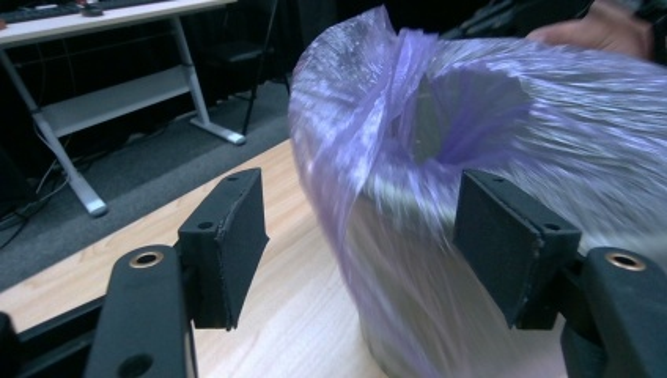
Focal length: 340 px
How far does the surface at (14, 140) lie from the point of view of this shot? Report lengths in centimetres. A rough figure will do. 151 cm.
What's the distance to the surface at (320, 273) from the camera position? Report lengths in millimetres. 354 mm or so.
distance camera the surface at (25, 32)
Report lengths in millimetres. The surface at (25, 32) sits about 1125 mm away.
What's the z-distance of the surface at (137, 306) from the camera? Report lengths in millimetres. The depth is 58 mm.
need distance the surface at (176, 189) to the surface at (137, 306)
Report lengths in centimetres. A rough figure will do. My estimate is 173 cm.
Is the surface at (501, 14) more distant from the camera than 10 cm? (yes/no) Yes
